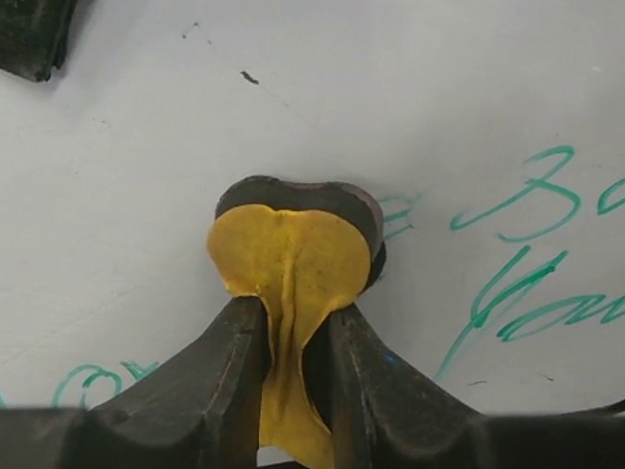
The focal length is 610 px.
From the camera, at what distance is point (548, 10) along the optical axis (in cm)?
11.3

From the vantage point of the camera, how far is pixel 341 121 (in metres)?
0.13

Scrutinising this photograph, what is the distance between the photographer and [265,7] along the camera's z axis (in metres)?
0.11

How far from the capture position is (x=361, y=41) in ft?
0.38

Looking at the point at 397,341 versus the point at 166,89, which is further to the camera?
the point at 397,341

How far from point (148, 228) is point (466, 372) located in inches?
4.17

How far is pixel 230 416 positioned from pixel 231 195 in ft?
0.20

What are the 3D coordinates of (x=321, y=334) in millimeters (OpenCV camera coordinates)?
(2, 20, 125)

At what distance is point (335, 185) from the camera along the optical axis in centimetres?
13.2

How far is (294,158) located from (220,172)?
0.02m

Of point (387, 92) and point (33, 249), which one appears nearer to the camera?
point (387, 92)

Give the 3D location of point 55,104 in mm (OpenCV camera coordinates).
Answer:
(-51, -26, 119)

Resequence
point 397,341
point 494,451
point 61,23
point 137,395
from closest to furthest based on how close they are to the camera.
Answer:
point 494,451 < point 137,395 < point 61,23 < point 397,341

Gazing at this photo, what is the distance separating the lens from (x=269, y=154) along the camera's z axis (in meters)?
0.13

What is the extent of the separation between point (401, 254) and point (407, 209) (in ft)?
0.05

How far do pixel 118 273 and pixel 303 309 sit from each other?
2.07 inches

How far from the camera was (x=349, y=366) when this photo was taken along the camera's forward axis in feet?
0.31

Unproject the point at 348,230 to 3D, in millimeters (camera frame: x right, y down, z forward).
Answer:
(7, -1, 121)

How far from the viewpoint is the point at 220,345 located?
0.346ft

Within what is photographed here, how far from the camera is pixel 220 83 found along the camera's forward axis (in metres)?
0.12

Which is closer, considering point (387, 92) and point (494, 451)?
point (494, 451)

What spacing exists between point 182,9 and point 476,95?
0.197 feet

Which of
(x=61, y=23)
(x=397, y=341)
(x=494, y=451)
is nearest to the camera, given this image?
(x=494, y=451)
